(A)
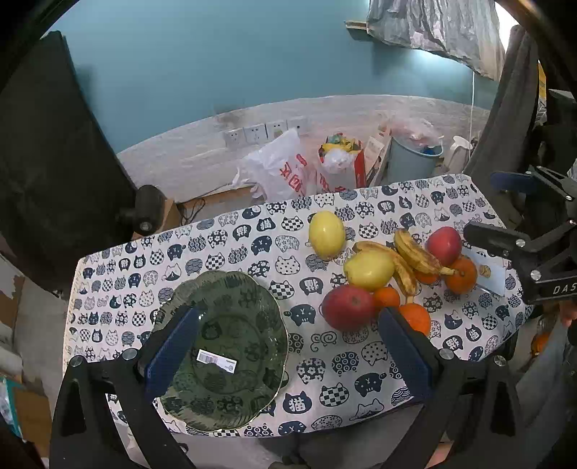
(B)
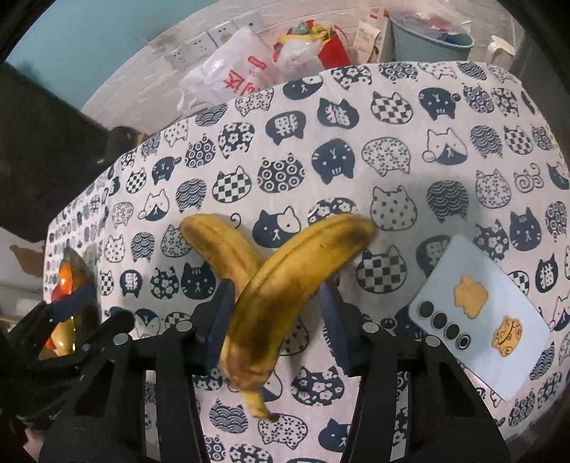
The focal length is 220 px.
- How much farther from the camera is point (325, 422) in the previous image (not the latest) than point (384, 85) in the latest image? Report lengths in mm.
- 70 mm
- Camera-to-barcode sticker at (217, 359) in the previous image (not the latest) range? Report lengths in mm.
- ~298 mm
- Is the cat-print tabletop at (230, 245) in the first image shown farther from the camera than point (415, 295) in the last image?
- yes
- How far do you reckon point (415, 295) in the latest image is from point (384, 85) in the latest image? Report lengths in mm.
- ~179 mm
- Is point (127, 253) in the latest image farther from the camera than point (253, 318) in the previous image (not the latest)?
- no
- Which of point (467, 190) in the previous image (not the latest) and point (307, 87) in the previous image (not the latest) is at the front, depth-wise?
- point (467, 190) in the previous image (not the latest)
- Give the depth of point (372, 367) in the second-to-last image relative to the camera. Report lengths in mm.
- ~266 mm
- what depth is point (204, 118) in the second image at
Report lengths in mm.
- ~208 mm
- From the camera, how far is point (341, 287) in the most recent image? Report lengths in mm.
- ~149 mm
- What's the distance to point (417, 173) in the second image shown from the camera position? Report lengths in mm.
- ~145 mm
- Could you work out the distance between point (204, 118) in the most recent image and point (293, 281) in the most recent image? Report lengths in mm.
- ~194 mm
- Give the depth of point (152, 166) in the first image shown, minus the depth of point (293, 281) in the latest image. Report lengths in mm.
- 683 mm
